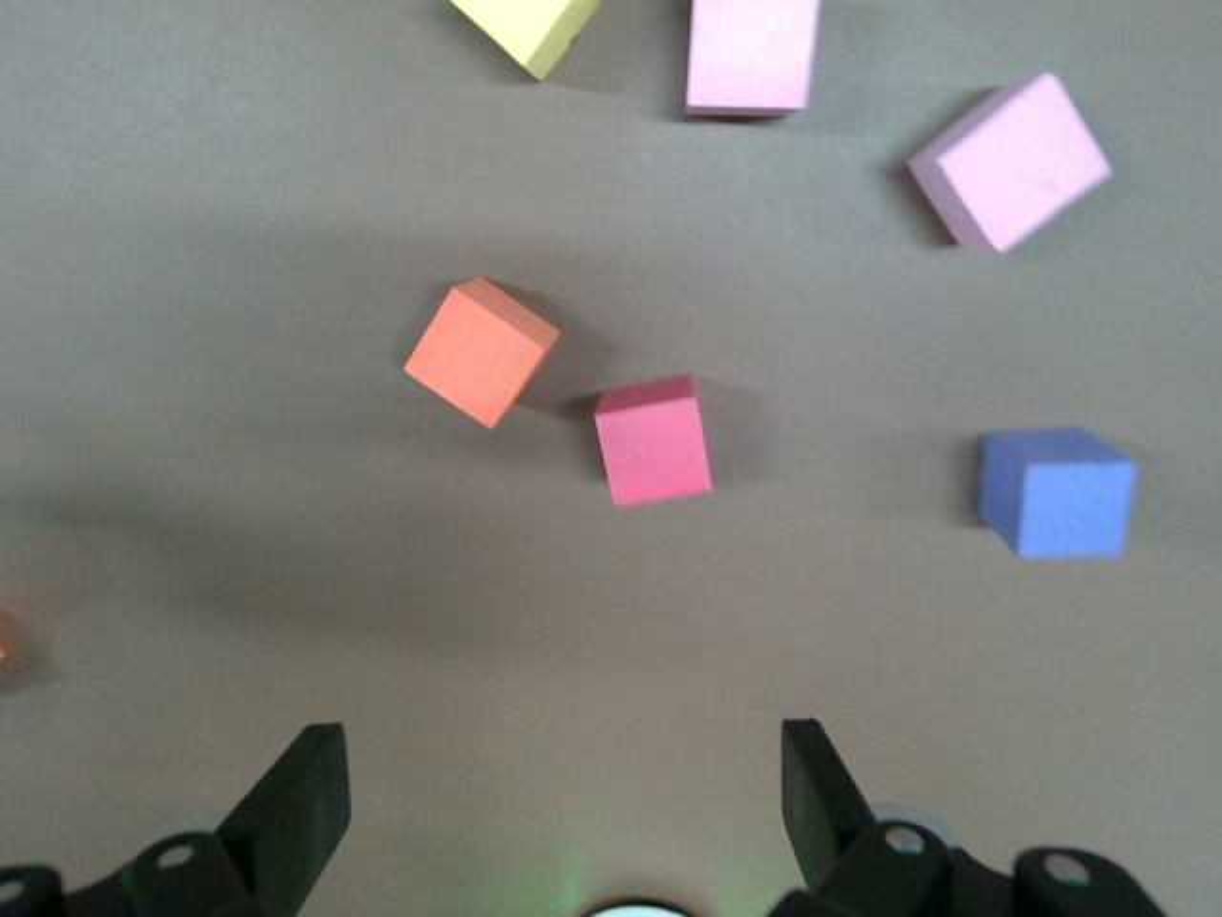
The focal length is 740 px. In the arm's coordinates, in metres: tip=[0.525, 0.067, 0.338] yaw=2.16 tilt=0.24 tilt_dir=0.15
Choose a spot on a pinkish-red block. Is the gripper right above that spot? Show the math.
Pinkish-red block: at (652, 430)
Spot straight below the gripper: (642, 402)
Gap right in the picture ≈ 0.006 m
Gap up in the picture ≈ -0.015 m
Picture right, in the arm's axes = (cos(yaw), sin(yaw)) = (cos(2.16), sin(2.16)) = (-0.556, 0.831)
Picture up, in the arm's axes = (-sin(yaw), cos(yaw)) = (-0.831, -0.556)
Move = gap right · picture right + gap up · picture up = 0.006 · (-0.556, 0.831) + (-0.015) · (-0.831, -0.556) = (0.009, 0.013) m
New position = tip + move = (0.525, 0.067) + (0.009, 0.013) = (0.534, 0.080) m
Length of the move = √(0.009² + 0.013²) = 0.016 m
Lined up (within 0.02 m)? 0.016 < 0.02, so yes
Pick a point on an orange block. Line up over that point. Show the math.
Orange block: at (482, 348)
Spot straight below the gripper: (642, 402)
Gap right in the picture ≈ -0.091 m
Gap up in the picture ≈ 0.033 m
Picture right, in the arm's axes = (cos(yaw), sin(yaw)) = (cos(2.16), sin(2.16)) = (-0.556, 0.831)
Picture up, in the arm's axes = (-sin(yaw), cos(yaw)) = (-0.831, -0.556)
Move = gap right · picture right + gap up · picture up = -0.091 · (-0.556, 0.831) + 0.033 · (-0.831, -0.556) = (0.023, -0.094) m
New position = tip + move = (0.525, 0.067) + (0.023, -0.094) = (0.548, -0.027) m
Length of the move = √(0.023² + (-0.094)²) = 0.097 m
Lined up to begin with (within 0.02 m)? 0.097 ≥ 0.02, so no
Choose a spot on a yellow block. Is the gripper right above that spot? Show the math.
Yellow block: at (537, 29)
Spot straight below the gripper: (642, 402)
Gap right in the picture ≈ -0.051 m
Gap up in the picture ≈ 0.193 m
Picture right, in the arm's axes = (cos(yaw), sin(yaw)) = (cos(2.16), sin(2.16)) = (-0.556, 0.831)
Picture up, in the arm's axes = (-sin(yaw), cos(yaw)) = (-0.831, -0.556)
Move = gap right · picture right + gap up · picture up = -0.051 · (-0.556, 0.831) + 0.193 · (-0.831, -0.556) = (-0.132, -0.150) m
New position = tip + move = (0.525, 0.067) + (-0.132, -0.150) = (0.393, -0.083) m
Length of the move = √((-0.132)² + (-0.150)²) = 0.200 m
Lined up (within 0.02 m)? 0.200 ≥ 0.02, so no
